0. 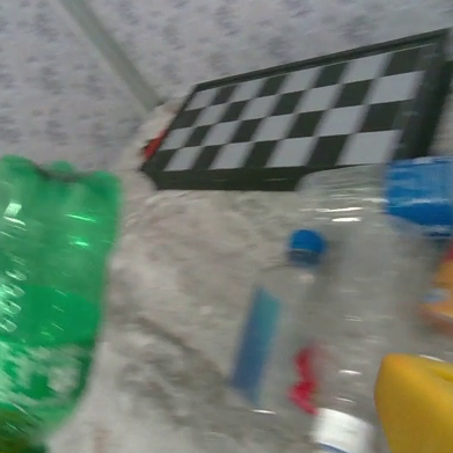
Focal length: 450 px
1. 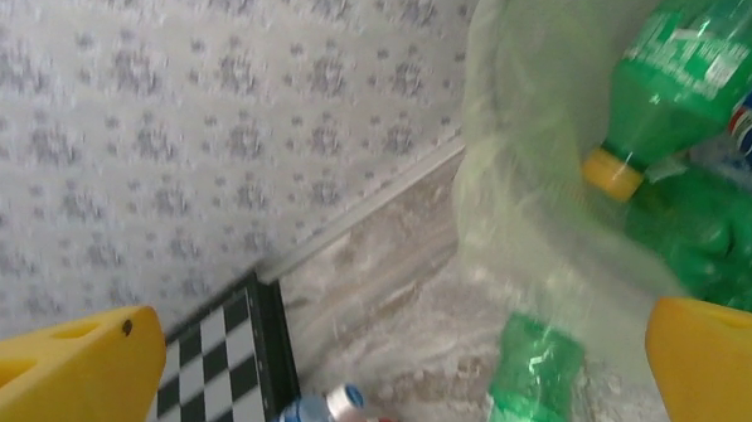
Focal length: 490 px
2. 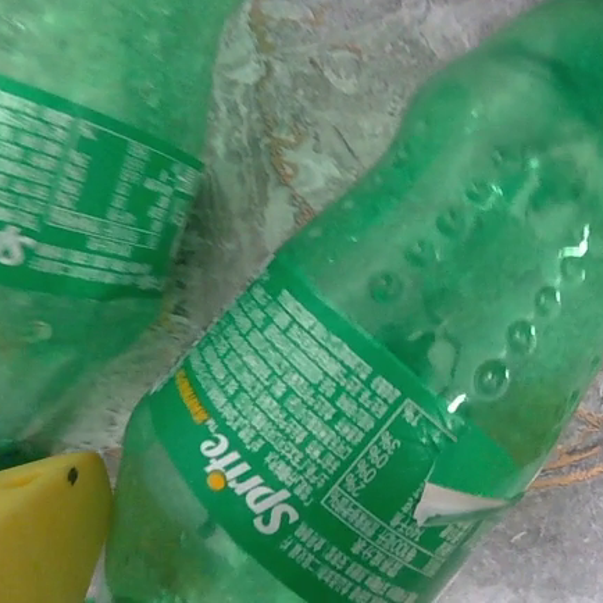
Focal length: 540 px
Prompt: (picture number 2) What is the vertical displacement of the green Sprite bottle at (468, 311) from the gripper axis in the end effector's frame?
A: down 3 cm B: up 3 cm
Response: B

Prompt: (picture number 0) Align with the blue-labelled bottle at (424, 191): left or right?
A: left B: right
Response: B

